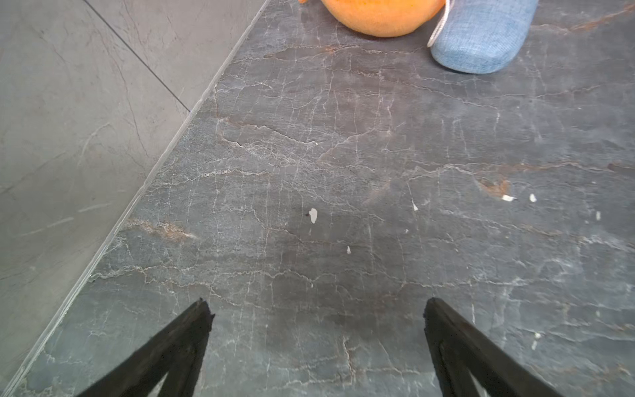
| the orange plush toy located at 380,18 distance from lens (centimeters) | 17.3 |
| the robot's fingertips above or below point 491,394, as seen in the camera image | above |
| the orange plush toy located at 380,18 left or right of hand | right |
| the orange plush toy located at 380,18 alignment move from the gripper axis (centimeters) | right by 5.0 / up by 12.1 |
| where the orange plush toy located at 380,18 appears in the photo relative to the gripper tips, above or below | above |
